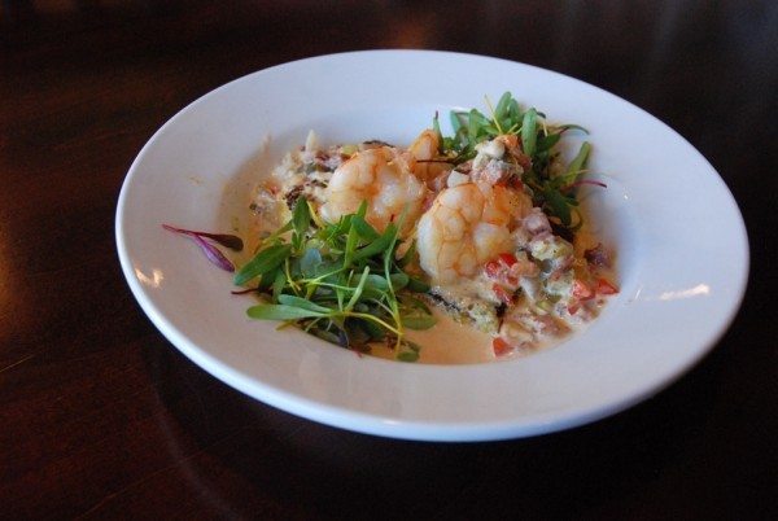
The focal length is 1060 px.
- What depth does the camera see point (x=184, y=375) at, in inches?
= 16.3
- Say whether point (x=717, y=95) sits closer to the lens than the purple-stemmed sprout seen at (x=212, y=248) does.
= Nope
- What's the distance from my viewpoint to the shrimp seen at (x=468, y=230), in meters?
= 0.459
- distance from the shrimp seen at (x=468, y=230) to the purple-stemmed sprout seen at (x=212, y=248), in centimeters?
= 11.0
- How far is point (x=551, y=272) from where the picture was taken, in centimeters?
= 46.8
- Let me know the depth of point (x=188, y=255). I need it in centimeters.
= 43.6
